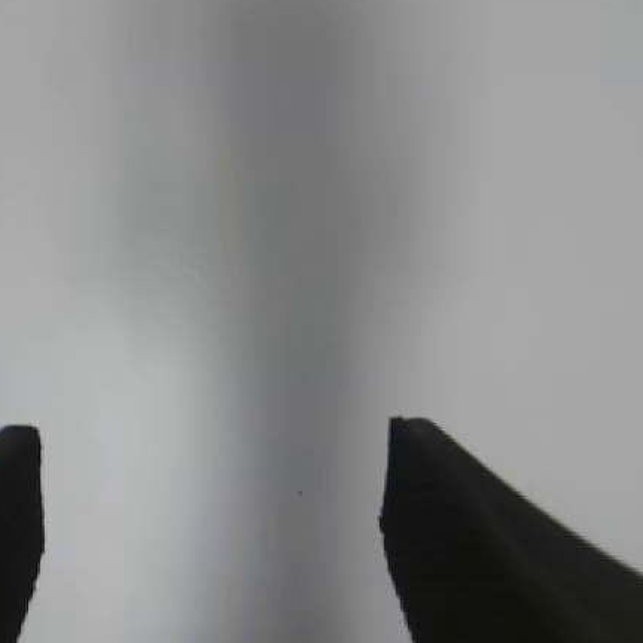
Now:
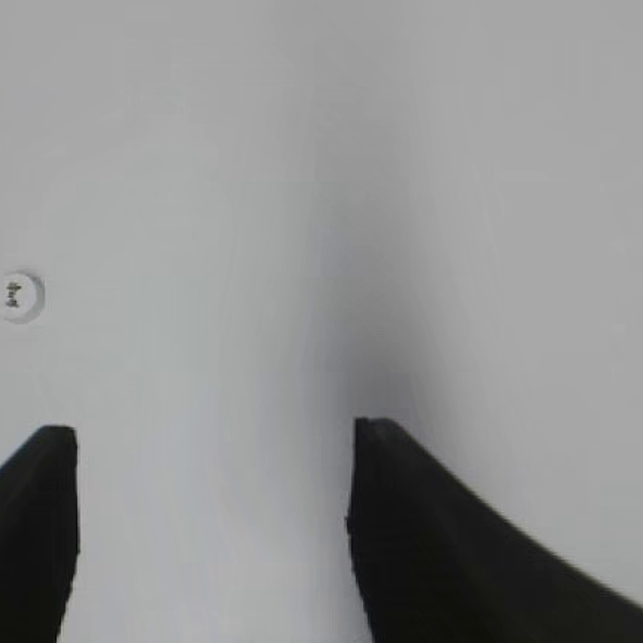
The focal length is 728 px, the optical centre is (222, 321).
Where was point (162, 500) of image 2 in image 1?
out of view
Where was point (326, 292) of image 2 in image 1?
[255, 217]
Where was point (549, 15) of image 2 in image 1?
out of view
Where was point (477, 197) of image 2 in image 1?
[513, 72]
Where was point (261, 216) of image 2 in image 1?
[157, 71]
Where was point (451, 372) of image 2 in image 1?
[425, 355]
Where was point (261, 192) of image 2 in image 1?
[159, 25]
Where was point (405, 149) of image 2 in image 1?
out of view
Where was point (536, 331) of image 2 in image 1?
[556, 302]
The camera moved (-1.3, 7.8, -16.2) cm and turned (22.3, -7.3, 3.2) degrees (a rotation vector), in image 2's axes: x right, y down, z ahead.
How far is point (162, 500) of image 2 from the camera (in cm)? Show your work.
Match in image 1: out of view, so can't triangulate
Depth ~ 39.6 cm
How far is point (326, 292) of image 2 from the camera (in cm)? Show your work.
Match in image 1: (255, 217)
Lens distortion: small
Without the rotation = (255, 217) rotated by (-22.3, 7.3, -3.2) degrees = (354, 501)
Disparity in y = 501 - 292 = 209 px
Pixels from centre = 501 - 321 = 180 px
Depth = (focal length * move down - pixels from centre * move ahead) / disparity = (728 * 7.8 - 180 * (-16.2)) / 209 = (5678.4 - (-2916)) / 209 = 8594.4 / 209 = 41.1 cm
